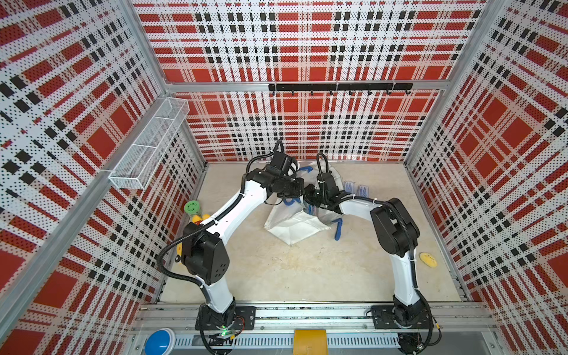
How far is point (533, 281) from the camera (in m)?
0.613
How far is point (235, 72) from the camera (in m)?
0.884
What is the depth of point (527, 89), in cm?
62.4
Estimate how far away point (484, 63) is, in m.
0.768
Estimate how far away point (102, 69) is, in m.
0.637
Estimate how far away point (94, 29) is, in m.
0.614
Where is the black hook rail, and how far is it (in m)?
(311, 87), 0.885 m
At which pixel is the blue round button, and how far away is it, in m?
(164, 337), 0.702 m
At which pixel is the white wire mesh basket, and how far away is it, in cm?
(134, 170), 69.5 cm
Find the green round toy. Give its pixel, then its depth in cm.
(192, 207), 99.5 cm
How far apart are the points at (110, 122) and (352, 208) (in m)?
0.796
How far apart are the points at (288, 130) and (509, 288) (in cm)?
103.9
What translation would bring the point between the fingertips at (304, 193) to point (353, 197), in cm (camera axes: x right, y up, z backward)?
15.5, -0.7, 13.7
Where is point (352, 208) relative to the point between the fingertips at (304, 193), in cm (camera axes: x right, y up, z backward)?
15.0, -4.3, 14.2
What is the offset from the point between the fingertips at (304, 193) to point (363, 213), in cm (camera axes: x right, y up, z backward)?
17.2, -5.3, 18.8
